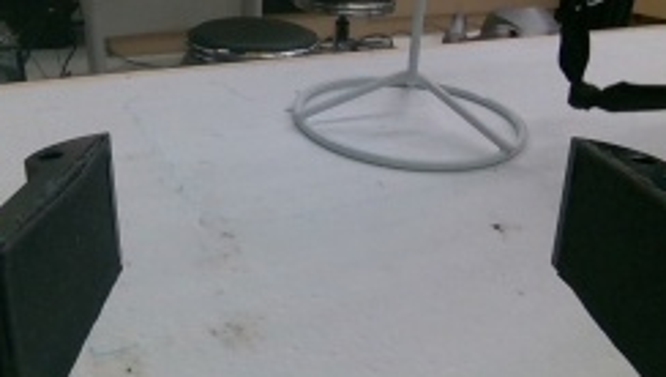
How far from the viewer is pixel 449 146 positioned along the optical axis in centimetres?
34.2

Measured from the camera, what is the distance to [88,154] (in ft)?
0.277

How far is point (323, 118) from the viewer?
36.5cm

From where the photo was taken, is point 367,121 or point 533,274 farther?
point 367,121

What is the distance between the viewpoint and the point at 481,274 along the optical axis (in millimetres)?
237

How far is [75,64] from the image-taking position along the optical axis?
2.268 m

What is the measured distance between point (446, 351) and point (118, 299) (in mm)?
111

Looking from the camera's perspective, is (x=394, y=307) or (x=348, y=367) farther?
(x=394, y=307)

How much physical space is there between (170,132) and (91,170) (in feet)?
0.833

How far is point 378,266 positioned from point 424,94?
212mm

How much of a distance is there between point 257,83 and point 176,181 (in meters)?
0.152

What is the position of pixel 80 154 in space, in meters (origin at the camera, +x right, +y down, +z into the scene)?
(-0.037, -0.005, 0.084)

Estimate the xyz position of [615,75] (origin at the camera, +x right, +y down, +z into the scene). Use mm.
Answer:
(225, -92, 489)

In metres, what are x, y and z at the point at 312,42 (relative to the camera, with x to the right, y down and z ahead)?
(-0.048, -0.332, 1.325)

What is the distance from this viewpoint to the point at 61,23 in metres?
2.450

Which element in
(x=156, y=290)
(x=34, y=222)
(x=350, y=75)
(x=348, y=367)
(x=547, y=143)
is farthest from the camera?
(x=350, y=75)

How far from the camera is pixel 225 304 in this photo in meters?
0.207

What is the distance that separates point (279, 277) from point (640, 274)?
0.155 m

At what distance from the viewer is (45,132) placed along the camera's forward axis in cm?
31.6

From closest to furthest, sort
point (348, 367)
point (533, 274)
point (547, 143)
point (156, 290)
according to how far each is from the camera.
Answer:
point (348, 367), point (156, 290), point (533, 274), point (547, 143)

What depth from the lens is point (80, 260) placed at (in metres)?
0.080

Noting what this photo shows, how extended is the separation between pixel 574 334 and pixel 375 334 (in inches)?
2.66
